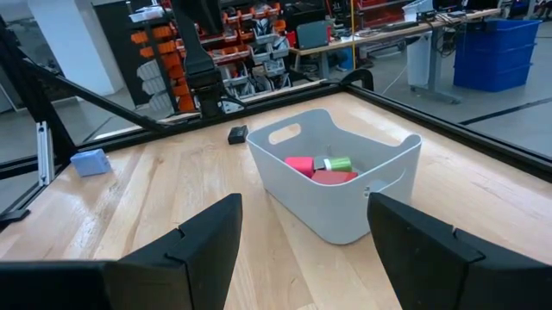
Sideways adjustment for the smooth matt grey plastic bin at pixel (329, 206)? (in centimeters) 3.7 cm right
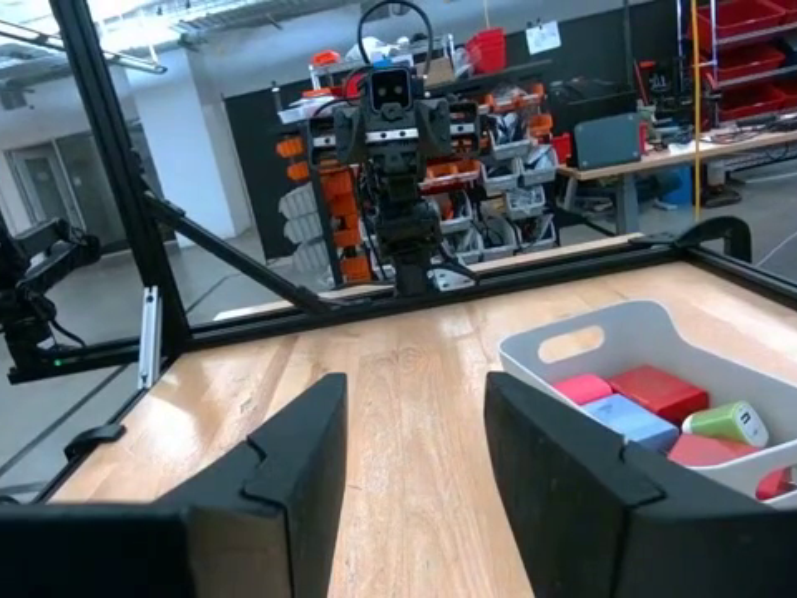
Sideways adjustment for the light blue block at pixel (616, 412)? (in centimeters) 16.7 cm right
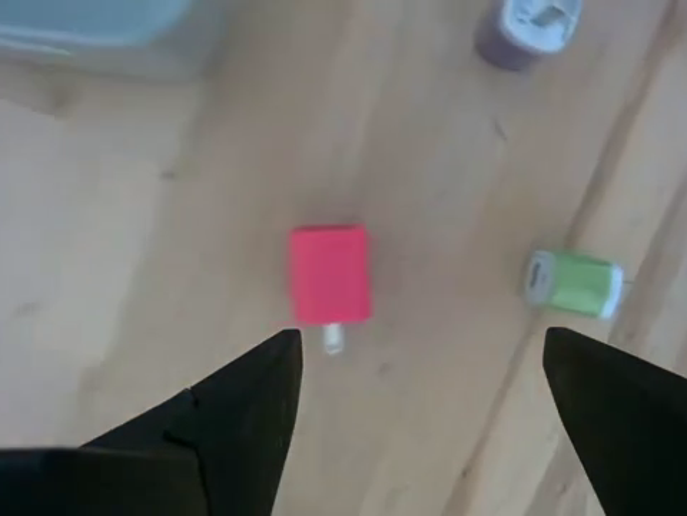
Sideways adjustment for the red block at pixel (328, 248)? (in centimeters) 3.1 cm left
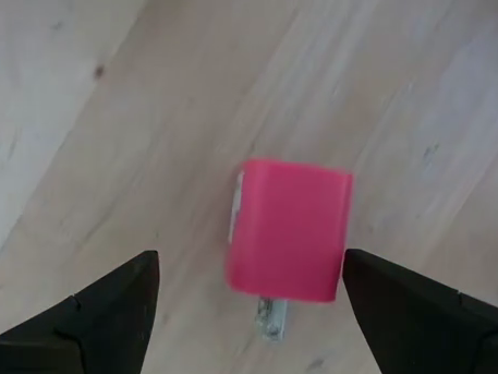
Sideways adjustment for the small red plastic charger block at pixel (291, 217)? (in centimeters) 1.1 cm right
